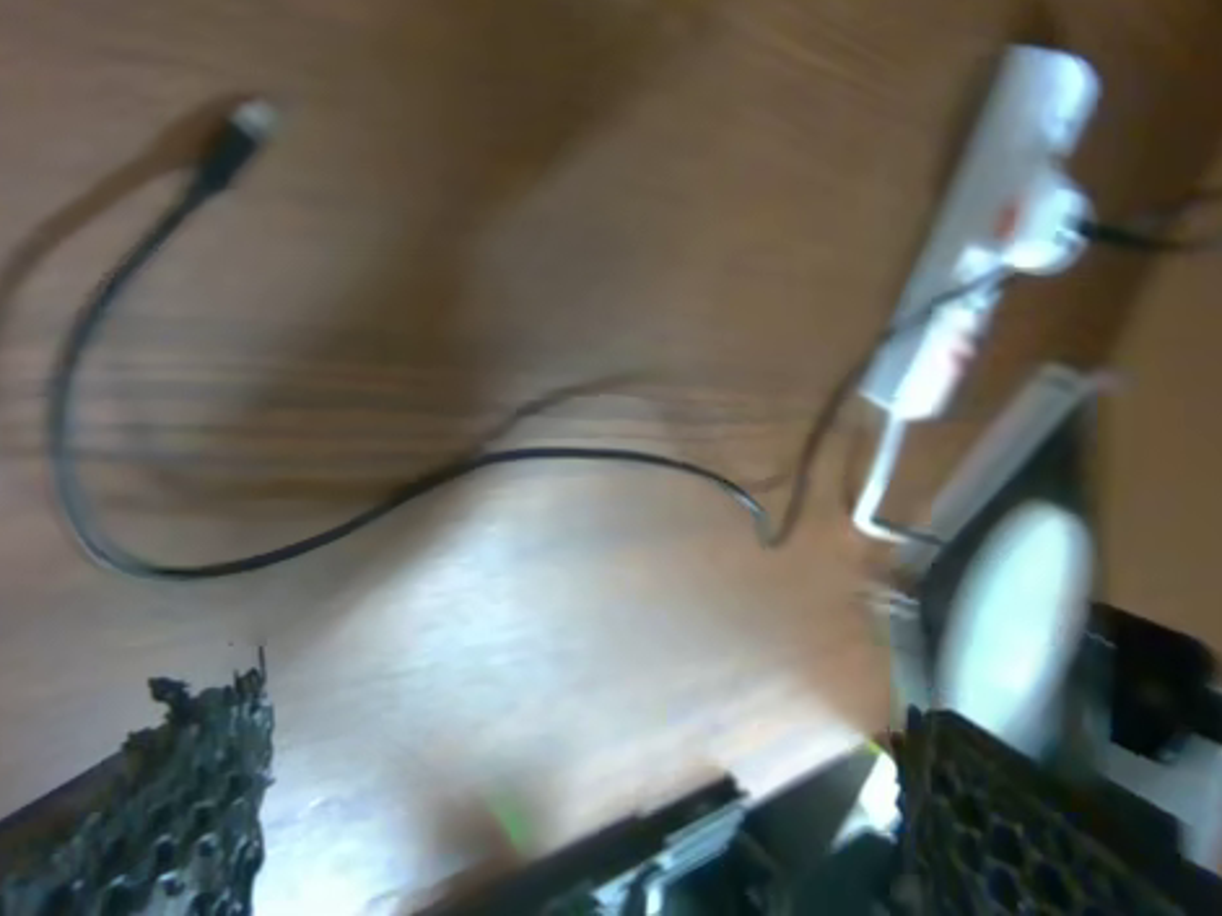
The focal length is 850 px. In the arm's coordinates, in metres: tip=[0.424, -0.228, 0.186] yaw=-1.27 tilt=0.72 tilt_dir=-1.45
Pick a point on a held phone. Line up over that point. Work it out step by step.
Held phone: pixel (1010, 605)
Spot straight below the gripper: (113, 266)
Gap right in the picture ≈ 0.112 m
Gap up in the picture ≈ -0.043 m
Picture right, in the arm's axes = (cos(yaw), sin(yaw)) = (cos(-1.27), sin(-1.27)) = (0.296, -0.955)
Picture up, in the arm's axes = (-sin(yaw), cos(yaw)) = (0.955, 0.296)
Move = gap right × picture right + gap up × picture up = 0.112 × (0.296, -0.955) + (-0.043) × (0.955, 0.296) = (-0.008, -0.120) m
New position = tip + move = (0.424, -0.228) + (-0.008, -0.120) = (0.416, -0.348) m
Length of the move = √((-0.008)² + (-0.120)²) = 0.120 m
Lined up to begin with (within 0.02 m)? 0.120 ≥ 0.02, so no
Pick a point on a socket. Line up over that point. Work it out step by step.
Socket: pixel (989, 193)
Spot straight below the gripper: (113, 266)
Gap right in the picture ≈ 0.408 m
Gap up in the picture ≈ -0.043 m (measured parallel to the ground, though from here the point appears above the landing spot)
Picture right, in the arm's axes = (cos(yaw), sin(yaw)) = (cos(-1.27), sin(-1.27)) = (0.296, -0.955)
Picture up, in the arm's axes = (-sin(yaw), cos(yaw)) = (0.955, 0.296)
Move = gap right × picture right + gap up × picture up = 0.408 × (0.296, -0.955) + (-0.043) × (0.955, 0.296) = (0.080, -0.402) m
New position = tip + move = (0.424, -0.228) + (0.080, -0.402) = (0.504, -0.630) m
Length of the move = √(0.080² + (-0.402)²) = 0.410 m
Lined up to begin with (within 0.02 m)? 0.410 ≥ 0.02, so no
